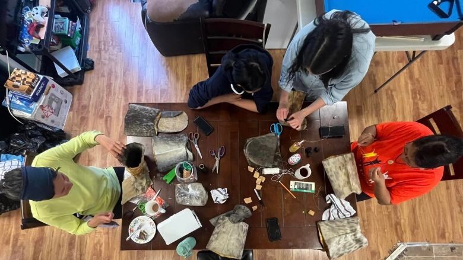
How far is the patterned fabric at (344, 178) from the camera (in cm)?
161.0
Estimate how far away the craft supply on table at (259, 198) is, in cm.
165.4
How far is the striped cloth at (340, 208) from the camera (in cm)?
162.0
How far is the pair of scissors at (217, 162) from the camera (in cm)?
172.8
